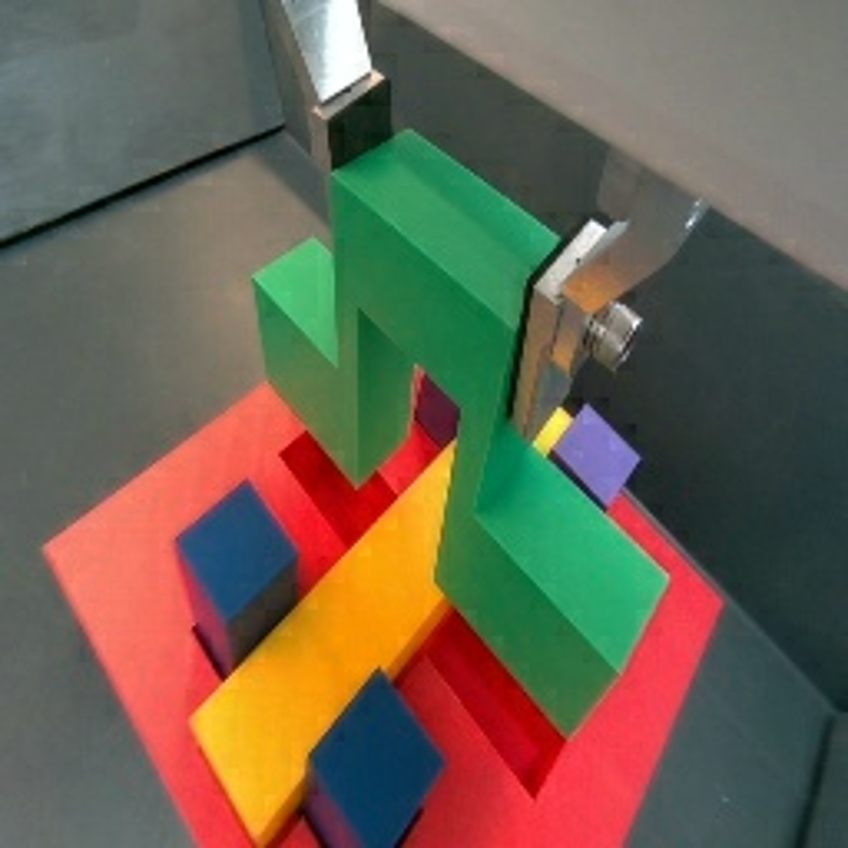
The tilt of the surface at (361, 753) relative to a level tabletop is 2°.
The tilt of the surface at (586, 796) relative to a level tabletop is 1°.
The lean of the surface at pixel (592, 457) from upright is 90°.
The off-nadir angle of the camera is 39°.
